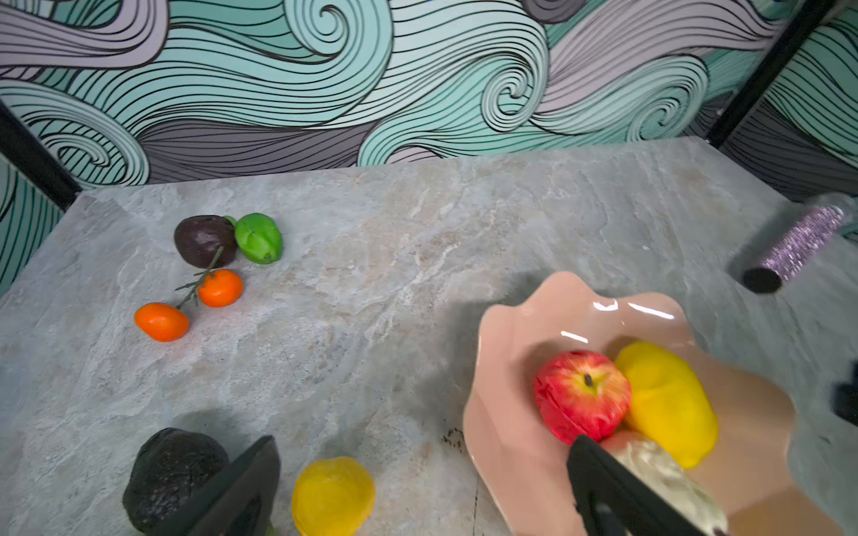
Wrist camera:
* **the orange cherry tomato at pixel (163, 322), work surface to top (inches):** 1.7
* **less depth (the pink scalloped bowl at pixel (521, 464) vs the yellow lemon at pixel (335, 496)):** yellow lemon
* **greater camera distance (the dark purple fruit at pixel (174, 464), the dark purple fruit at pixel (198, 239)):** dark purple fruit at pixel (198, 239)
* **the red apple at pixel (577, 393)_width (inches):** 2.7
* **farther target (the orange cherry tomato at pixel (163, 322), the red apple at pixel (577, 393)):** orange cherry tomato
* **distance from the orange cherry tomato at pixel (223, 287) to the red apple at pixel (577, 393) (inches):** 14.0
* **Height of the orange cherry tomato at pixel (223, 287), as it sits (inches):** 1.2
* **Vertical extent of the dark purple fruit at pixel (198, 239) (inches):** 2.3
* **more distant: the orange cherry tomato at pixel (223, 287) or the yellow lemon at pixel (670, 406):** orange cherry tomato
